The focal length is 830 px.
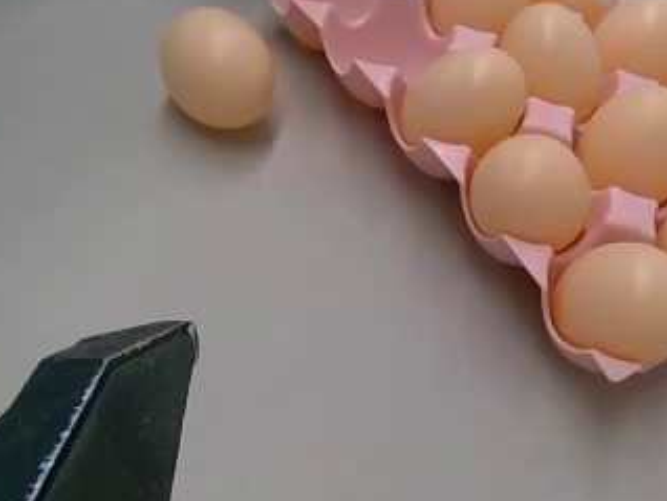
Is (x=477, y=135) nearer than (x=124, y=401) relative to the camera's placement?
No

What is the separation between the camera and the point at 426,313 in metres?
0.271

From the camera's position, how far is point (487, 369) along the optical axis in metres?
0.258

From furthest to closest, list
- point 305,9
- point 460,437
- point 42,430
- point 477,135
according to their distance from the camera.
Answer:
point 305,9 > point 477,135 > point 460,437 > point 42,430

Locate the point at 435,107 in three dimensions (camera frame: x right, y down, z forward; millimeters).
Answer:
(35, -48, 282)

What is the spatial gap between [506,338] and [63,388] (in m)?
0.212

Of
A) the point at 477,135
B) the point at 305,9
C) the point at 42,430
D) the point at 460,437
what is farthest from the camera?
the point at 305,9

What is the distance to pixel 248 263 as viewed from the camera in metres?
0.277

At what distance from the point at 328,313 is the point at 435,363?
0.124ft

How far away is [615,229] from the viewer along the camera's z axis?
26.4 centimetres

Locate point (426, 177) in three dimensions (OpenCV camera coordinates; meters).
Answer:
(0.036, -0.028, 0.316)

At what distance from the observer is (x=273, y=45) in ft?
1.173

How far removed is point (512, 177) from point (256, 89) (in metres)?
0.098

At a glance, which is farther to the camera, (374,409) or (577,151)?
(577,151)

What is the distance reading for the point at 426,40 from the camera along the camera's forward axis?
331mm

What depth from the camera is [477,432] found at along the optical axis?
9.49 inches

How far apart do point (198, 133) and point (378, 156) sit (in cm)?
6.8

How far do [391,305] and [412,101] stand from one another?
0.072 meters

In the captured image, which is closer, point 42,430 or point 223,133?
point 42,430

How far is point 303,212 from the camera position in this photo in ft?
0.968

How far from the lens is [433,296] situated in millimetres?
276

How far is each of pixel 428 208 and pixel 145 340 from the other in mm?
228

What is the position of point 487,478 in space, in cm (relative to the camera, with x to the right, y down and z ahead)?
(4.4, 6.5, 23.1)
